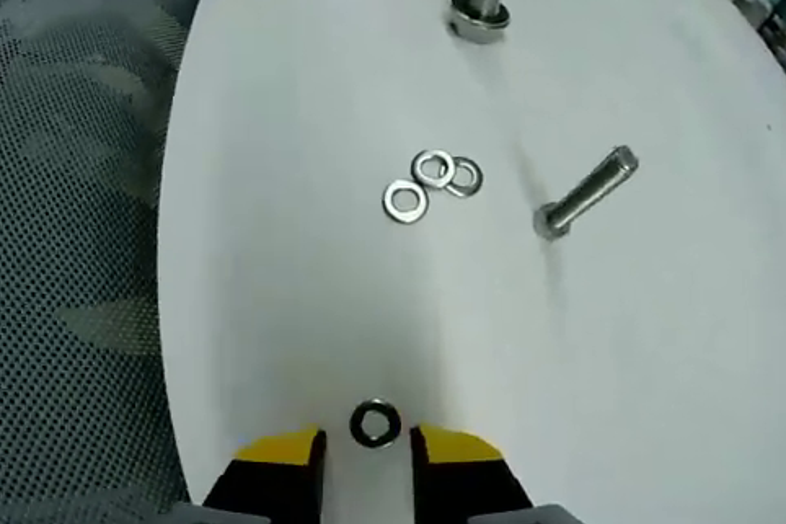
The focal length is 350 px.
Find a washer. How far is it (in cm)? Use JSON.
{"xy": [403, 185], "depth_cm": 14.4}
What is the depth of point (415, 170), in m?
0.144
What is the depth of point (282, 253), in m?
0.142
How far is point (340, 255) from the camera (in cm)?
14.0
